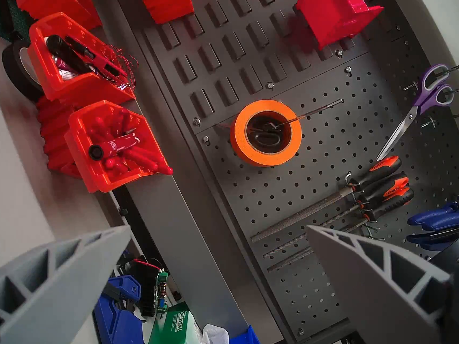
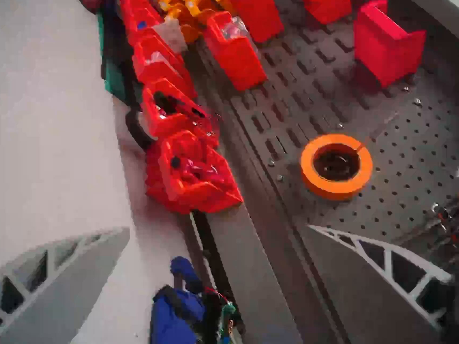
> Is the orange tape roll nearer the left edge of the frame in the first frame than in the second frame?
Yes
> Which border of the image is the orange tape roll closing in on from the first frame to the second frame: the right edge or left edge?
Right edge
